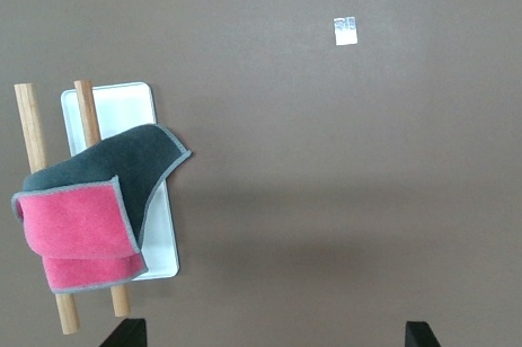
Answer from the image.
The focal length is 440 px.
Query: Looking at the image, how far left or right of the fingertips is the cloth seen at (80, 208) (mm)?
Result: Left 197 millimeters
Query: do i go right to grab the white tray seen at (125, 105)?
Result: No
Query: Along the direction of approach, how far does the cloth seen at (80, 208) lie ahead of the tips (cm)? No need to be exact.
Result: 24 centimeters
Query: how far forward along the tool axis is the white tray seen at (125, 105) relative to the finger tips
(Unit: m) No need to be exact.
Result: 0.36 meters
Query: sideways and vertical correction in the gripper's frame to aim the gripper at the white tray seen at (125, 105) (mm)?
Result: Left 202 millimeters, up 100 millimeters
